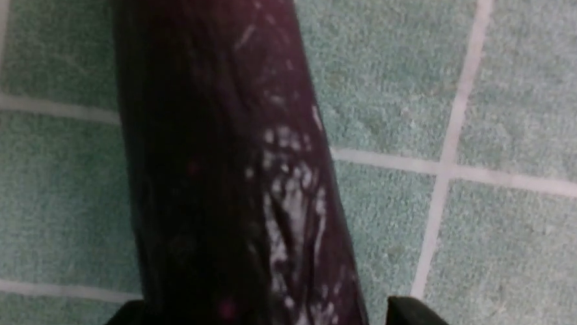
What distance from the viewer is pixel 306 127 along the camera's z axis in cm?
9.5

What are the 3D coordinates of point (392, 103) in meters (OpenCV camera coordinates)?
(0.022, -0.012, 0.125)

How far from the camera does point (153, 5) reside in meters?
0.09

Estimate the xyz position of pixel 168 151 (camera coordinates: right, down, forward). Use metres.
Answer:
(-0.019, -0.002, 0.091)

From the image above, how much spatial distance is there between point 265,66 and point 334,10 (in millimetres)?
36

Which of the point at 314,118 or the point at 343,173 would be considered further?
the point at 343,173

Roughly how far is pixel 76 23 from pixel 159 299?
0.06 meters

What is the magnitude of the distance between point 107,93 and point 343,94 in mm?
49

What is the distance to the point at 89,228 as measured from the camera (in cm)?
12.6

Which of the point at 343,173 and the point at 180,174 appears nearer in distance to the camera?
the point at 180,174

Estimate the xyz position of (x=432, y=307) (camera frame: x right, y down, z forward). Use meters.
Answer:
(0.032, 0.032, 0.133)

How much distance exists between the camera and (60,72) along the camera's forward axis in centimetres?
12.0

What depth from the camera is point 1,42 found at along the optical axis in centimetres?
11.9

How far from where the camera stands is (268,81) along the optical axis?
0.09 meters

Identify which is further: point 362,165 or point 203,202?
point 362,165

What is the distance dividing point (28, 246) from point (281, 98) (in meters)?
0.07

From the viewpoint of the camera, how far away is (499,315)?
13.4cm

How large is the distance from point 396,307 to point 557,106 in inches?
2.21

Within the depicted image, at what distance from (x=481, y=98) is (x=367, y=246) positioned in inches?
1.54

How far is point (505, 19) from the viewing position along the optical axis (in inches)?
4.90

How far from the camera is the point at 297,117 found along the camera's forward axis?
94 millimetres
